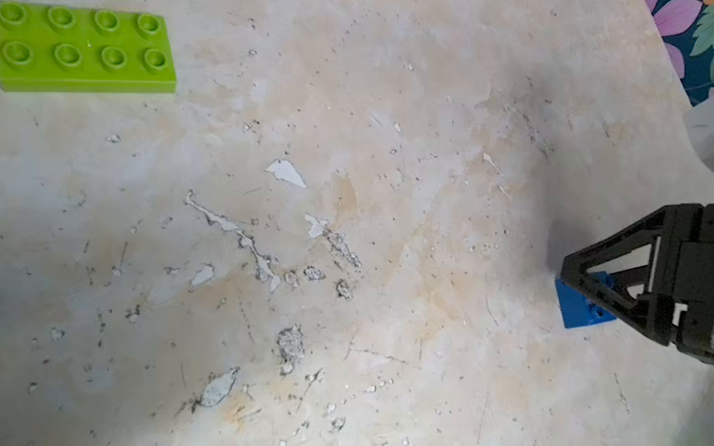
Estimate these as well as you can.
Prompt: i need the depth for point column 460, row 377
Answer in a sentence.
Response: Judging by eye, point column 460, row 377 is 10.3 inches from the camera.

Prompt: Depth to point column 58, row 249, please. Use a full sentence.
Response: The camera's distance to point column 58, row 249 comes out to 7.8 inches.

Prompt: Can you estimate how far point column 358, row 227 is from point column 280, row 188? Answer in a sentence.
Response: The direct distance between point column 280, row 188 and point column 358, row 227 works out to 1.8 inches.

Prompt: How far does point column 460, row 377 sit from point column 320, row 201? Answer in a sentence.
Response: A string stretched from point column 320, row 201 to point column 460, row 377 would measure 4.8 inches.

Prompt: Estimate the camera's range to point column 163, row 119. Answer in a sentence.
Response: The z-distance from the camera to point column 163, row 119 is 9.1 inches.

